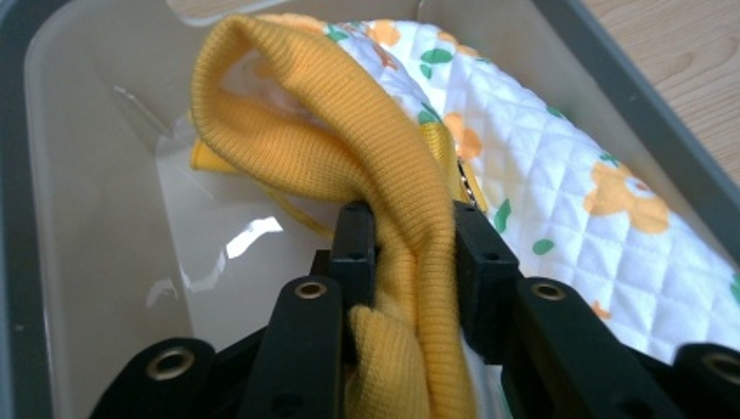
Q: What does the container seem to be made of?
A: It seems to be made of plastic.
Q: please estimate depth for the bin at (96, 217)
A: I'd say 14.1 centimetres.
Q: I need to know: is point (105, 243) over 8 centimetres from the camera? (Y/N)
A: Y
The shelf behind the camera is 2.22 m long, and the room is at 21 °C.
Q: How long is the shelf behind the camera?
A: 2.22 m
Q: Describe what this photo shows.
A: A black gripper is pinching a yellow ribbed band of fabric above a grey bin. Next to the band is white quilted fabric printed with orange flowers and green leaves. A pale wood-look surface shows beyond the rim.
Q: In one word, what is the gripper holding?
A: Fabric
